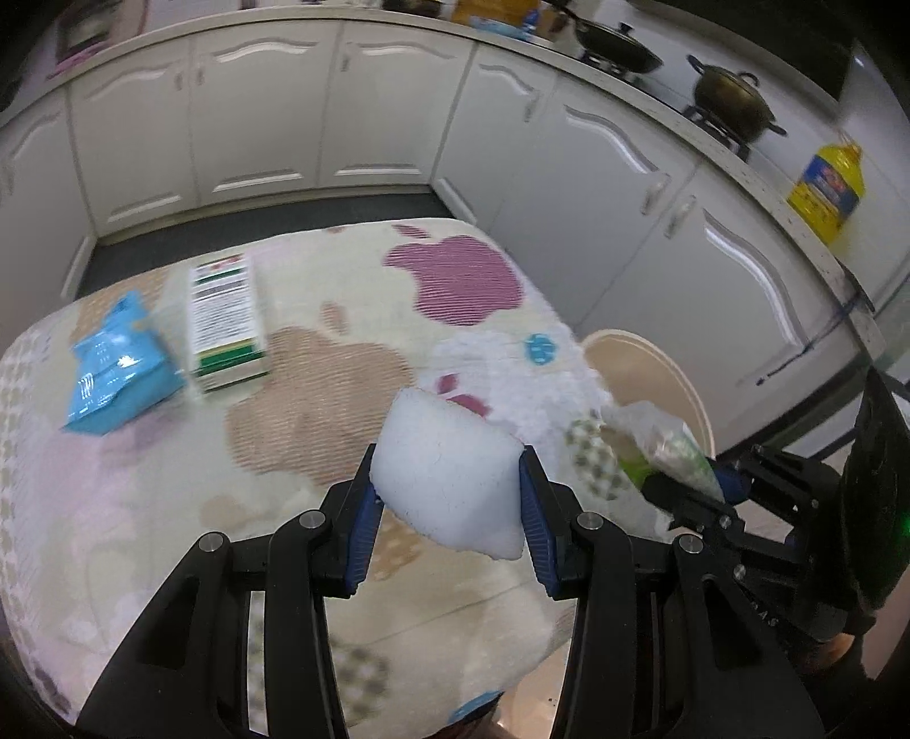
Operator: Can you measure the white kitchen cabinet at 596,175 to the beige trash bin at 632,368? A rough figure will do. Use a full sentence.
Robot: The distance separating the white kitchen cabinet at 596,175 and the beige trash bin at 632,368 is roughly 47 cm.
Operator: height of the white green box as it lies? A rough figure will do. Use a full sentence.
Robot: In this pose, the height of the white green box is 3 cm.
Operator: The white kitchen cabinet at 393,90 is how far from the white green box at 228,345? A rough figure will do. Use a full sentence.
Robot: distance from the white green box at 228,345 to the white kitchen cabinet at 393,90 is roughly 116 cm
